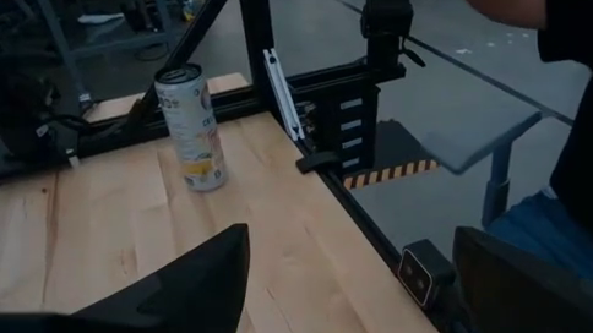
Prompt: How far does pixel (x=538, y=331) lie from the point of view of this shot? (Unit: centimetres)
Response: Its depth is about 6.9 centimetres.

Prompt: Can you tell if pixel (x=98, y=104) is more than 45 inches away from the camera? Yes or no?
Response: no

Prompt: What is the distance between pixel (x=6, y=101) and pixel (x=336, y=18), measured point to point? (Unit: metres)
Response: Close to 3.364 metres.

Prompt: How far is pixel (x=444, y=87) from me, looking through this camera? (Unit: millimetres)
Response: That's 2512 millimetres.

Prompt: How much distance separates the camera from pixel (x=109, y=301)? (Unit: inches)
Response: Maybe 2.5 inches.

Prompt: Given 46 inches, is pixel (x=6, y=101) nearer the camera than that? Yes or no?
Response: yes

